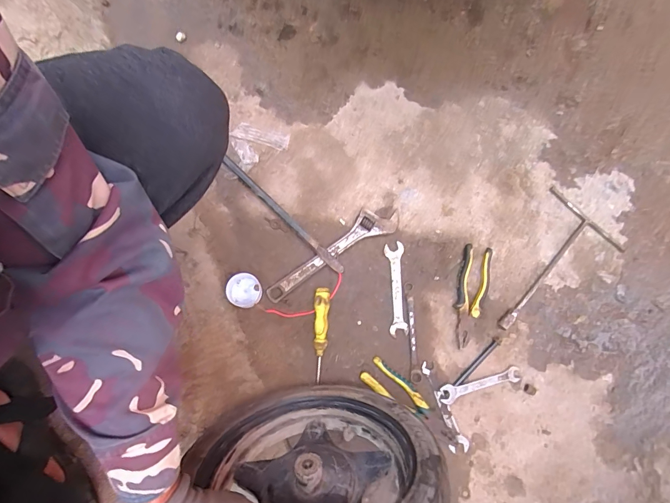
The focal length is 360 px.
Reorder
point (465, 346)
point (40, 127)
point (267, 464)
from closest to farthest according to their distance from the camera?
1. point (40, 127)
2. point (267, 464)
3. point (465, 346)

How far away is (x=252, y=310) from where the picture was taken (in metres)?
0.668

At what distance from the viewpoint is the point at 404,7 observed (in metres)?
0.798

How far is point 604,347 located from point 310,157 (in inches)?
25.76

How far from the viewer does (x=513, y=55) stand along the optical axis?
2.526 ft

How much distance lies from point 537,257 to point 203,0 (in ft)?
2.862

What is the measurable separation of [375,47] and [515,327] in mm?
630

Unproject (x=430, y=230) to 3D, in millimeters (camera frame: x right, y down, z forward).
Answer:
(187, -41, 715)

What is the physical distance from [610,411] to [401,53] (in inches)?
31.35

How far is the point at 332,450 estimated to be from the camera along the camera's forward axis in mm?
518

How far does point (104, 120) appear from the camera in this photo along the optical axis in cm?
29.5

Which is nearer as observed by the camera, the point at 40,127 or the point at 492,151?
the point at 40,127

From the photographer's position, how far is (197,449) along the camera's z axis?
0.498 m

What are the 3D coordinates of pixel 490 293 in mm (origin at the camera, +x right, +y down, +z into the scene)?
(294, 80, 689)

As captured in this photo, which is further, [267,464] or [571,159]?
[571,159]

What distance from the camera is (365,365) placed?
0.669 meters

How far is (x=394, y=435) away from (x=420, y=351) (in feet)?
0.624

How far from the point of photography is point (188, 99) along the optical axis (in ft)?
1.018

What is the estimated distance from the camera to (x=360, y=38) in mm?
774

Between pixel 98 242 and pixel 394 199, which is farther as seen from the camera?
pixel 394 199

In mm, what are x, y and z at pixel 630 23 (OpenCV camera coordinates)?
(618, -477, 763)

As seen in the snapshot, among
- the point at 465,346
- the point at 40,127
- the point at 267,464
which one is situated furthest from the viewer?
the point at 465,346

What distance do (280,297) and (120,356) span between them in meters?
0.370
